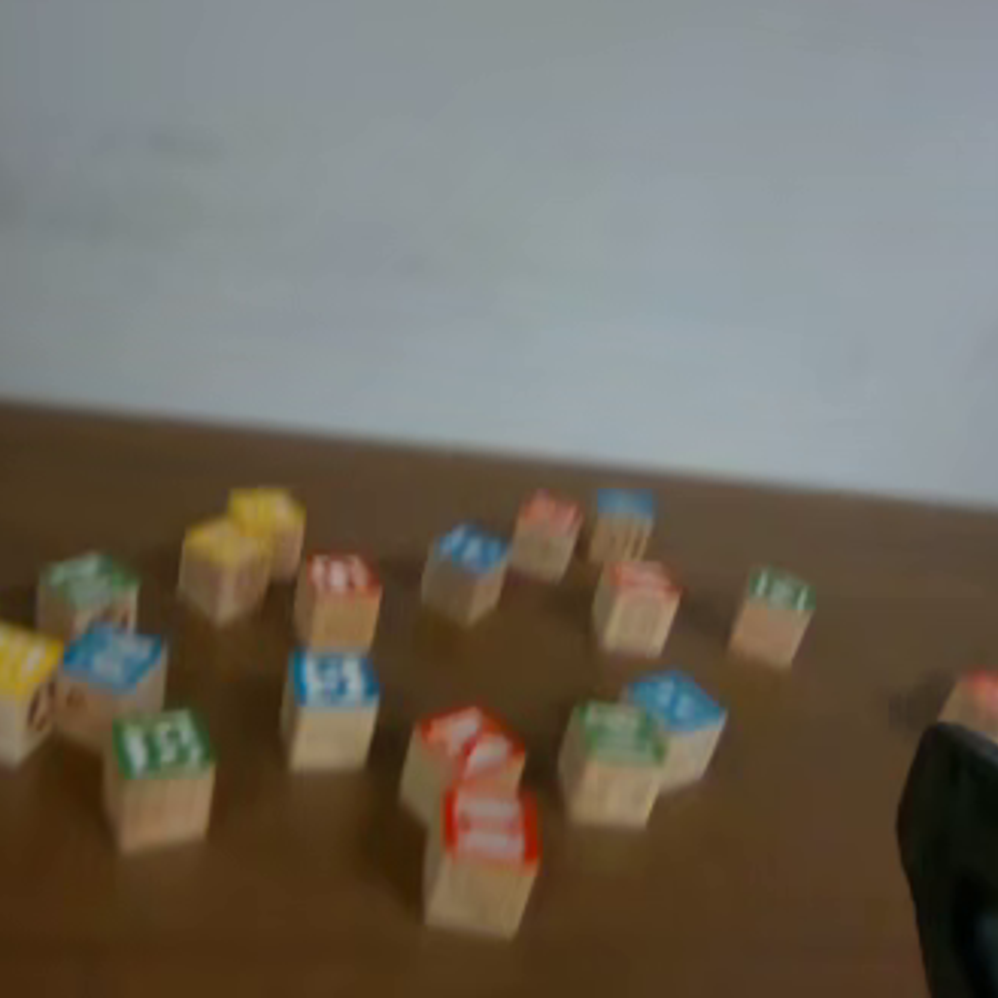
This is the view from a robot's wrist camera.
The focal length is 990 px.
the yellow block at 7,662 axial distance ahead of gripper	0.22 metres.
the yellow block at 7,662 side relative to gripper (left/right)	Left.
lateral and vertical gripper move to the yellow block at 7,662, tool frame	0.13 metres to the left, 0.15 metres down.
